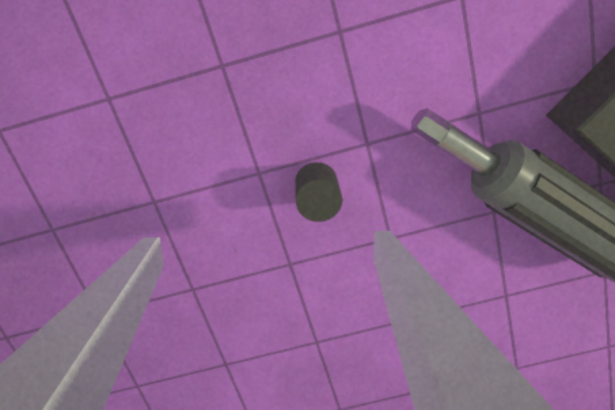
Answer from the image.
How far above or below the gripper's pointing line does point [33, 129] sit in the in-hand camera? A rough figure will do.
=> 1 inch up
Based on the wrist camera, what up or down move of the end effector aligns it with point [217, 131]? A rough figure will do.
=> 1 inch up
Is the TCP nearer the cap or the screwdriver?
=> the cap
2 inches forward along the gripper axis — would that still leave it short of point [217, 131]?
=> no
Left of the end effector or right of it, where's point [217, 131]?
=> left
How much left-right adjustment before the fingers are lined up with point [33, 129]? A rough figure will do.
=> 3 inches to the left
